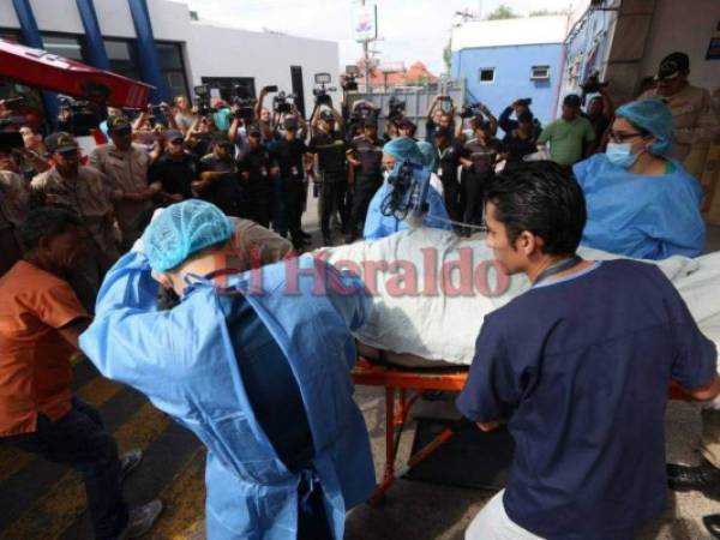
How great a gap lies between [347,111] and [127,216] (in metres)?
7.03

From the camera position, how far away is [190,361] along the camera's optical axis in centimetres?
106

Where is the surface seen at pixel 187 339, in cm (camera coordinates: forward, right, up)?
(107, -44, -18)

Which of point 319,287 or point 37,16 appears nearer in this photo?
point 319,287

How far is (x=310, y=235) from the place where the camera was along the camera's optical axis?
638 cm

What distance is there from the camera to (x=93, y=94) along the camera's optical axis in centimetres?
333

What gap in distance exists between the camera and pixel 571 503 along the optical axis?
112 centimetres

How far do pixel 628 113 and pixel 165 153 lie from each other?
177 inches

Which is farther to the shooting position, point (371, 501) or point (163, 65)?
point (163, 65)

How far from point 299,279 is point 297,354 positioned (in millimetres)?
224

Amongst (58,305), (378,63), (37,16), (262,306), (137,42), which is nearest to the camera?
(262,306)

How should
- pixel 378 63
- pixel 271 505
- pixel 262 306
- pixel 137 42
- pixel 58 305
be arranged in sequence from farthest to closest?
pixel 378 63, pixel 137 42, pixel 58 305, pixel 271 505, pixel 262 306

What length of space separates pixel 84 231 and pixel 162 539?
157 centimetres

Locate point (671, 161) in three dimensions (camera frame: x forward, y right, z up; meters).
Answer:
(2.20, 1.63, 0.57)

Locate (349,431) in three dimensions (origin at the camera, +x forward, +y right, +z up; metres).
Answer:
(1.50, -0.04, -0.58)

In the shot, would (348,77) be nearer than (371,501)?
No

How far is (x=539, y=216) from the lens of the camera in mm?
1041

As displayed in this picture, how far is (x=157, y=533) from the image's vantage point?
2.15 m

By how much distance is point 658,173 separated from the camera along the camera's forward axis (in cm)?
218

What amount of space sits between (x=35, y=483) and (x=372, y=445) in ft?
6.56

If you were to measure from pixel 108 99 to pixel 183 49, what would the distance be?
38.7ft

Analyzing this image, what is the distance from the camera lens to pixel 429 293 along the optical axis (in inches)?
78.8

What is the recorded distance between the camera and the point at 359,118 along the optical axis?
313 inches
